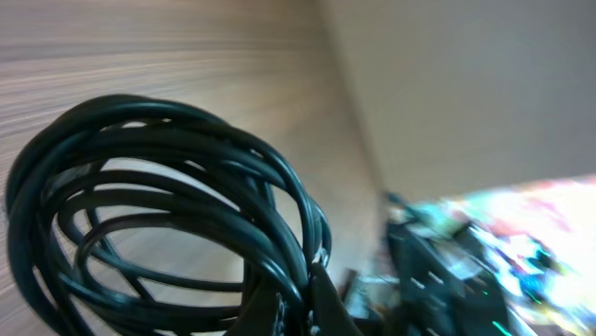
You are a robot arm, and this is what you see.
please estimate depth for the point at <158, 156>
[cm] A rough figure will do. 7
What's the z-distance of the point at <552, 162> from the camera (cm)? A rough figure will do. 76
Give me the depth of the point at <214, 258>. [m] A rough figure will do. 0.37
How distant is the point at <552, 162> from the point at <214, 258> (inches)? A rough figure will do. 33
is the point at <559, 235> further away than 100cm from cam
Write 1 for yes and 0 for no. 1
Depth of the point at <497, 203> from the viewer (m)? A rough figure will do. 2.27
